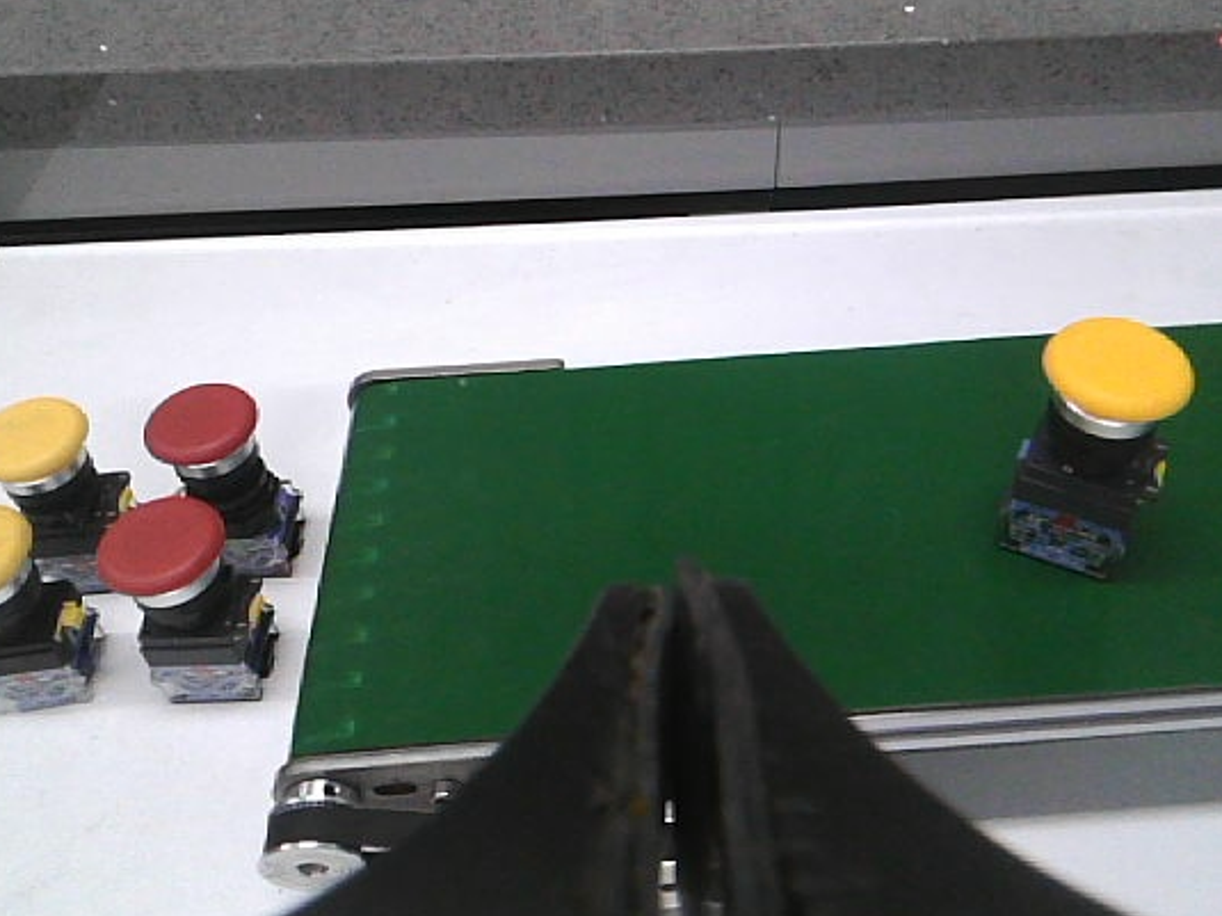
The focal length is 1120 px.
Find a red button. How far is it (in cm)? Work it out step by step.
Pixel: (199, 426)
Edges: (147, 424), (254, 424)
Apparent size = 254 - 147 = 107 px
Actual size ≈ 3.7 cm
Depth = focal length × actual size / apparent size = 1120 × 3.7 / 107 = 38.7 cm
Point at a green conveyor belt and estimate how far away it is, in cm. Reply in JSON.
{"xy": [839, 478], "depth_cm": 37.6}
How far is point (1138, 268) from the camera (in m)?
0.56
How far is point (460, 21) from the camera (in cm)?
55.4
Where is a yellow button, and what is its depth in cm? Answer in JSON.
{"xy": [1108, 364], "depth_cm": 30.6}
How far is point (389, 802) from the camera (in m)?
0.31
